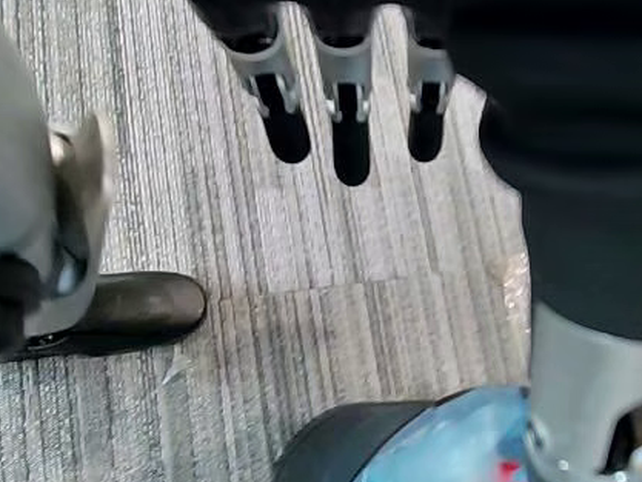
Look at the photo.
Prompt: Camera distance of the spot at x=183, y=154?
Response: approx. 0.483 metres

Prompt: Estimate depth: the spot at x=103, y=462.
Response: approx. 0.401 metres

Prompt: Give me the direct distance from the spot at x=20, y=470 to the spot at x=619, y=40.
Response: approx. 0.475 metres

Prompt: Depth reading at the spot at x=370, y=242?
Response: approx. 0.494 metres

